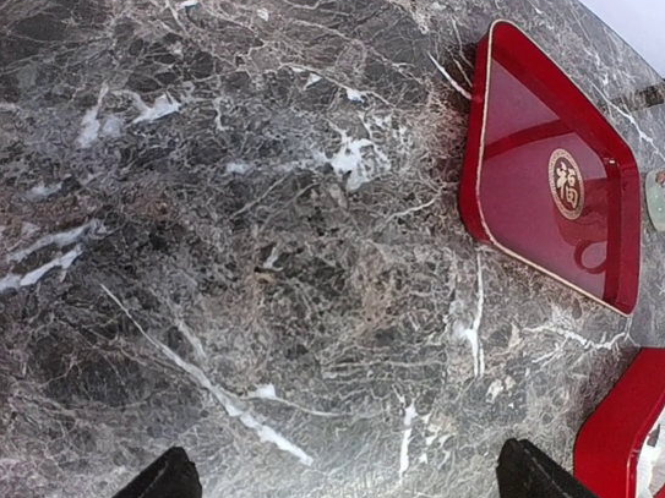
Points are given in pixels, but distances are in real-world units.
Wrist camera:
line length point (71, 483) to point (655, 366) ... 45 cm
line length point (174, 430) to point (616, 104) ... 50 cm
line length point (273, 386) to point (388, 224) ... 9 cm
